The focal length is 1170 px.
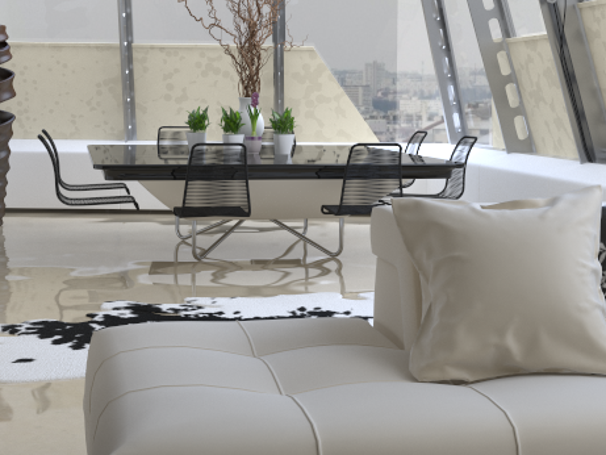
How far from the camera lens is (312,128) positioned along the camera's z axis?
12.2 m

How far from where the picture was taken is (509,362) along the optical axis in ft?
9.99

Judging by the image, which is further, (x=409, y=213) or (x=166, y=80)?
(x=166, y=80)

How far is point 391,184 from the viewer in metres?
7.51

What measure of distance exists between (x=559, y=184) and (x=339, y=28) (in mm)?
4033

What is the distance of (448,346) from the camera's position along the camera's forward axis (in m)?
3.04

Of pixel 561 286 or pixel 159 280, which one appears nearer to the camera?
pixel 561 286

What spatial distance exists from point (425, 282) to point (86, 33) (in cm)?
932

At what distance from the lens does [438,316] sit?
3.10 metres

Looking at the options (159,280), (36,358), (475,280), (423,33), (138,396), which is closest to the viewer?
(138,396)

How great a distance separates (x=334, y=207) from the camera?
789cm

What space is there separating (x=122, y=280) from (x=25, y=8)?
5.17 meters

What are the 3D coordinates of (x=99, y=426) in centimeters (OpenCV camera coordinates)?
(-47, 46, 282)

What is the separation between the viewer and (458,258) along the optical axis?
3116mm

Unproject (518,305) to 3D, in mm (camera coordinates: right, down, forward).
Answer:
(560, 203, 3024)

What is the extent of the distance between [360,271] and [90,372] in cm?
474

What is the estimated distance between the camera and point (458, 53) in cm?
1157

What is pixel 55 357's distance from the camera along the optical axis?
5.45m

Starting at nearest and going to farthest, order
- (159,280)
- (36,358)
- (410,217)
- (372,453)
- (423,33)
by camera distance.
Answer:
(372,453) < (410,217) < (36,358) < (159,280) < (423,33)

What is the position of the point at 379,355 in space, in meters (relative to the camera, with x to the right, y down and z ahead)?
(0.21, 0.35, 3.25)

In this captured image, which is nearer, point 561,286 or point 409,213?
point 561,286

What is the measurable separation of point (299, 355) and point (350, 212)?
169 inches

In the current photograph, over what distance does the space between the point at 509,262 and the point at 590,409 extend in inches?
18.6
